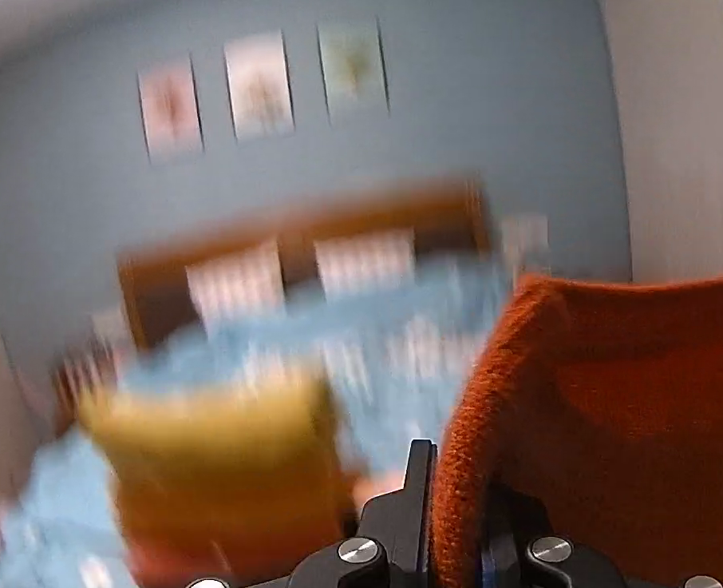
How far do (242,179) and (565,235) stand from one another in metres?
1.621

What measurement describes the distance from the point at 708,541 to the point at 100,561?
2.963 ft

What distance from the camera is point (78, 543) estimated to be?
28.84 inches

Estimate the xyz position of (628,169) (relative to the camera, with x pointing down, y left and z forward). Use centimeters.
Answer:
(-69.1, -139.6, 228.7)

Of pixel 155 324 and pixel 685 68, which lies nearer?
pixel 685 68

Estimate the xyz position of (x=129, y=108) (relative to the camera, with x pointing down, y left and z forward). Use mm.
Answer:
(-927, 1199, 2156)

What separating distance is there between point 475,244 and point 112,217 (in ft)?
5.956

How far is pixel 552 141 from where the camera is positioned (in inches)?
88.40

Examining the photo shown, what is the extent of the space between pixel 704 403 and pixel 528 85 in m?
2.446

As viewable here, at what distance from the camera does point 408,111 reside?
7.238ft

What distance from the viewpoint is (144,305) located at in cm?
222.6

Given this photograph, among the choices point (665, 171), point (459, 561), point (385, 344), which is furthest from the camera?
point (665, 171)

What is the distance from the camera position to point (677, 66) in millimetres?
1679

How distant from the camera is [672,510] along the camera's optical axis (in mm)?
102

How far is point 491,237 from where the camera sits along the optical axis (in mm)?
2281

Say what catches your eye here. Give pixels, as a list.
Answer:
- blue bed (51,566)

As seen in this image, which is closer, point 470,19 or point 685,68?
point 685,68

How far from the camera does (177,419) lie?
39.7 cm
